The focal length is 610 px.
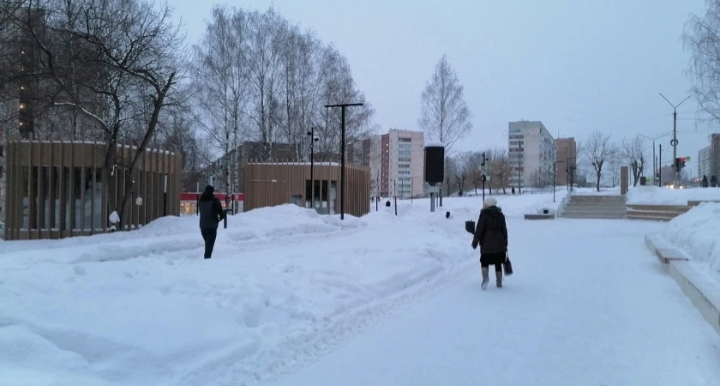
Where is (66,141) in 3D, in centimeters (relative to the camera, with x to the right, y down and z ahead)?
(-1104, -195, 2277)

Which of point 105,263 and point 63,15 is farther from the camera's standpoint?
point 63,15

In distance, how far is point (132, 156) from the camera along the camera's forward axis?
24.3 metres

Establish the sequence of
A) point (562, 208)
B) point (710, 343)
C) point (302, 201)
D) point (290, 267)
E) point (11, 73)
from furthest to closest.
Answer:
point (562, 208) → point (302, 201) → point (11, 73) → point (290, 267) → point (710, 343)

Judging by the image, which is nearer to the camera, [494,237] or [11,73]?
[494,237]

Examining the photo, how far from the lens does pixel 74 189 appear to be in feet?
75.0

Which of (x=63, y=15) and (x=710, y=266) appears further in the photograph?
(x=63, y=15)

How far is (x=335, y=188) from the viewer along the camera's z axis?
35.8 metres

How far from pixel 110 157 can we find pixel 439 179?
16.2 meters

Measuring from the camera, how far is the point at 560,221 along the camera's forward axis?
35.4 meters

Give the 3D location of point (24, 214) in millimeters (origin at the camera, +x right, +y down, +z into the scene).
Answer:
(-12727, 829, 22969)

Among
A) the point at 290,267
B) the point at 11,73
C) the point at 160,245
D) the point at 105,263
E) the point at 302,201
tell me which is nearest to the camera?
the point at 105,263

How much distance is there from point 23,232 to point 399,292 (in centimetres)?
1805

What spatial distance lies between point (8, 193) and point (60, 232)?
286cm

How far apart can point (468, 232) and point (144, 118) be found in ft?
47.9

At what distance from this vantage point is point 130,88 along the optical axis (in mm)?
27469

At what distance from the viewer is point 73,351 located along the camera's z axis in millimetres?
5457

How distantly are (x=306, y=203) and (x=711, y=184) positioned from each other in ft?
138

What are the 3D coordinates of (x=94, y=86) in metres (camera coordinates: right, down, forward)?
(-10.40, -4.18, 23.73)

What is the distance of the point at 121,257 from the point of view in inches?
543

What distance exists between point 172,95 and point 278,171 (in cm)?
896

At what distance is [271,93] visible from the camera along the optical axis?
39594 millimetres

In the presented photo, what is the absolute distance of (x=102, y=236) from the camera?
2006cm
